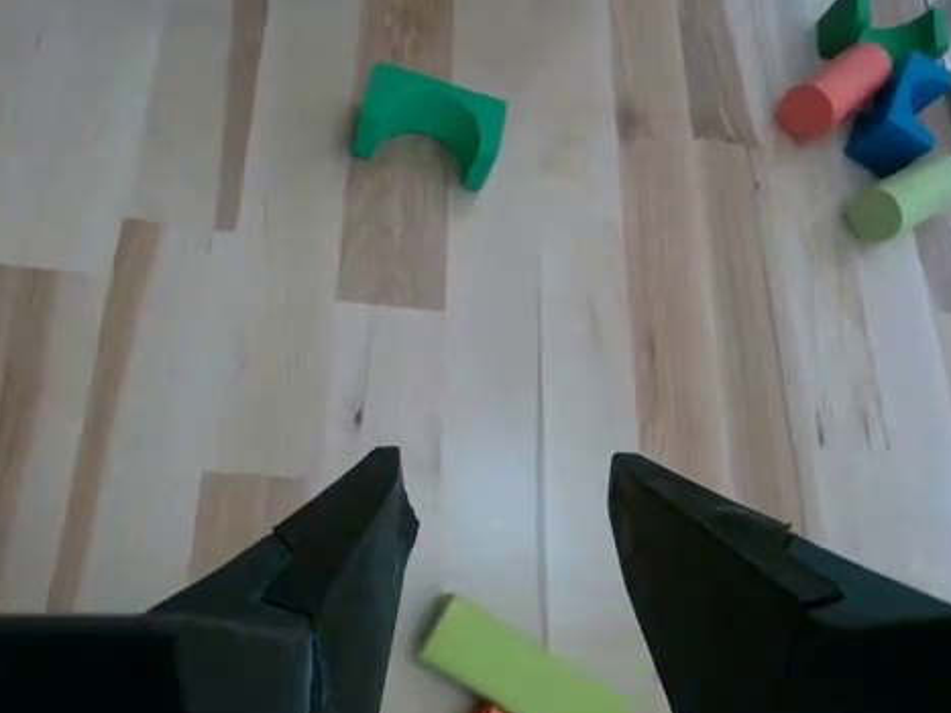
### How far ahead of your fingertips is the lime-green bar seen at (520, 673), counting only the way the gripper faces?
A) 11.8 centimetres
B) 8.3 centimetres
B) 8.3 centimetres

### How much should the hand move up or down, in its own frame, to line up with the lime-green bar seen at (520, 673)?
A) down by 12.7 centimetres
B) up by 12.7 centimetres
A) down by 12.7 centimetres

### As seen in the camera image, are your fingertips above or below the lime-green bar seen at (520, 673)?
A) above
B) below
A) above

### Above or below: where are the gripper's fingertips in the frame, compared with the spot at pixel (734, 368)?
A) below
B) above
A) below

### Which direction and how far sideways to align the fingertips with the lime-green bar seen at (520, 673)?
Right by 1.3 centimetres.

